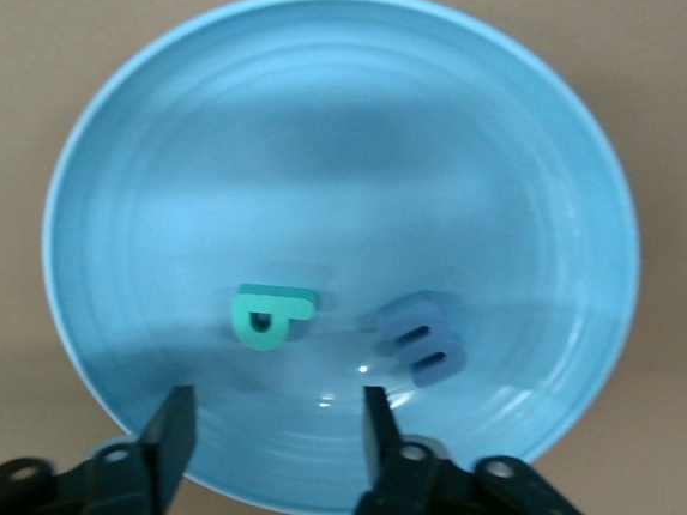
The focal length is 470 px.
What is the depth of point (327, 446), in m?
0.195
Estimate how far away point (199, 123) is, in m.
0.154
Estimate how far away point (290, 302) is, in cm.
17.3
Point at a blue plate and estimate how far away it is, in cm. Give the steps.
Location: (158, 96)
Edges: (56, 327), (619, 163)
Apparent size = √((619 - 56)² + (327 - 163)²) = 586 px
Actual size ≈ 19.1 cm
Distance = focal length · actual size / apparent size = 470 · 19.1 / 586 = 15.3 cm
